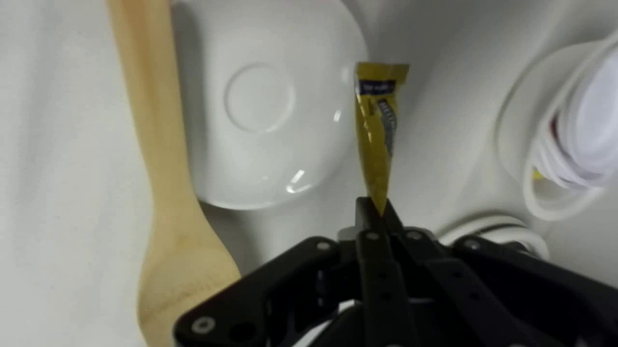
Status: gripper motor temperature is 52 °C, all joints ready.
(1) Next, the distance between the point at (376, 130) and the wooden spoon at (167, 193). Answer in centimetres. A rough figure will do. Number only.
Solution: 12
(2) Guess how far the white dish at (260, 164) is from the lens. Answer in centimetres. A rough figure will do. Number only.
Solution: 21
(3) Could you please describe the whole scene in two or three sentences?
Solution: A black gripper reaches in from the bottom of the picture, holding a narrow yellow packet over a pale surface. A round white saucer and a wooden spoon lie to the left. White dishware with some items inside it is partly visible at the right edge.
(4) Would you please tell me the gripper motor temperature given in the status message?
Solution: The gripper motor temperature is 52 °C.
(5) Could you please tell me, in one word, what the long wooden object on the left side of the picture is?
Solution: Spoon
